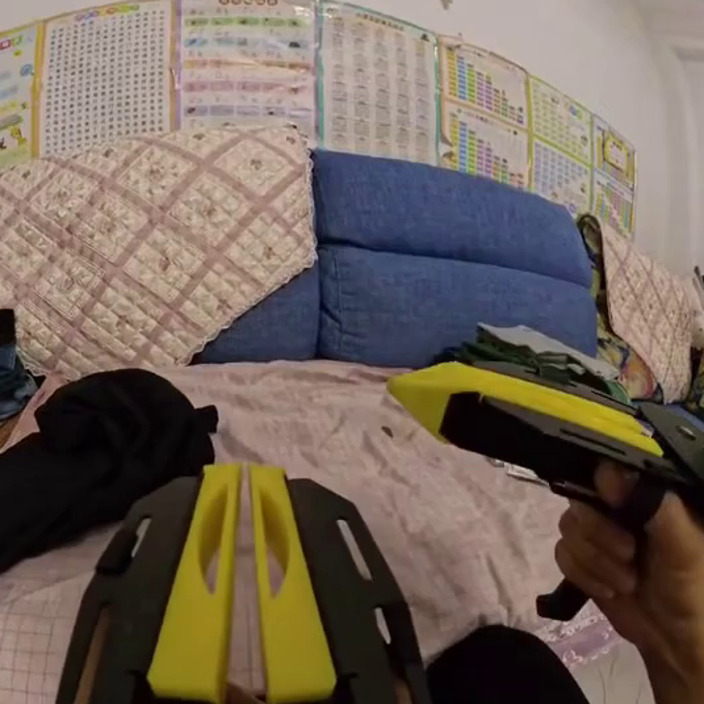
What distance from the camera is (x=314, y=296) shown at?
3.187 ft

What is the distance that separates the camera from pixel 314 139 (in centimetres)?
128.6

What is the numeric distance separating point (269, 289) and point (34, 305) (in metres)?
0.56

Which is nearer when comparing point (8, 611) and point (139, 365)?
point (8, 611)

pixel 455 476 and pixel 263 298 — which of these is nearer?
pixel 455 476

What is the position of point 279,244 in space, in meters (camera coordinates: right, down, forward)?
(-0.162, -0.262, 0.891)

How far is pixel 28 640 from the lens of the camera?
0.597 feet

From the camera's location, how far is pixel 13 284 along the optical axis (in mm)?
657

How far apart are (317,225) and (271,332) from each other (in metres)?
0.32

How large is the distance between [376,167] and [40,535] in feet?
3.79

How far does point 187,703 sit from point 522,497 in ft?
2.11

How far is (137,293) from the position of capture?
752 millimetres

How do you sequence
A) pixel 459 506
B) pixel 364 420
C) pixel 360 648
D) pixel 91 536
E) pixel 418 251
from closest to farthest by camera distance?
1. pixel 360 648
2. pixel 91 536
3. pixel 459 506
4. pixel 364 420
5. pixel 418 251

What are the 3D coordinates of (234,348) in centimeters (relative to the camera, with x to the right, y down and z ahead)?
(-27.3, -1.5, 85.5)

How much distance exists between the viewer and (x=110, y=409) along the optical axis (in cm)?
42.8

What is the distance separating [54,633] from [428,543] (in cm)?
46.0

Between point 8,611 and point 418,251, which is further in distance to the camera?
point 418,251

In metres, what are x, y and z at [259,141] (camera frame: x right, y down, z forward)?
(-0.200, -0.563, 0.905)

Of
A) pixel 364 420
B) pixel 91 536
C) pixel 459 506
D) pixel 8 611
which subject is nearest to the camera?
pixel 8 611

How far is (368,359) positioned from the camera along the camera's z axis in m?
0.97

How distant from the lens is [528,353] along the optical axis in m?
0.76

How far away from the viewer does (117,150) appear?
783 mm

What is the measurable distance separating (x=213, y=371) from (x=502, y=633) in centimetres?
73.7
